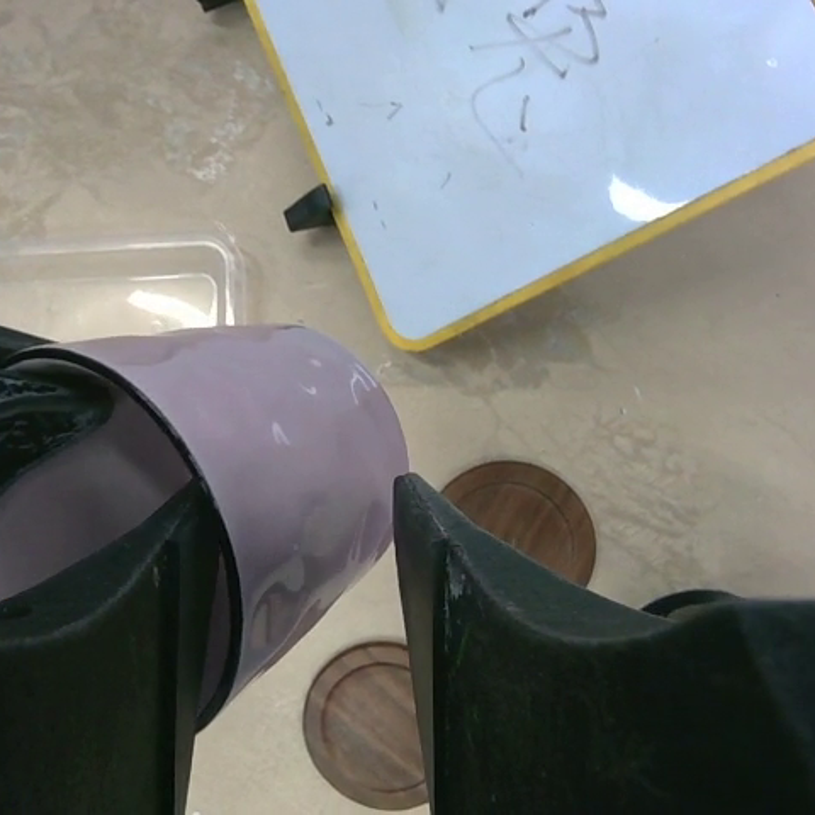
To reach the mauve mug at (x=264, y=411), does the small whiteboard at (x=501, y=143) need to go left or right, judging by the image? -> Left.
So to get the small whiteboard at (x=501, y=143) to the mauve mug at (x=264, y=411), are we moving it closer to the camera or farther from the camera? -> Closer.
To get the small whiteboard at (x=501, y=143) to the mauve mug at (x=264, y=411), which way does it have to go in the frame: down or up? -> Down.
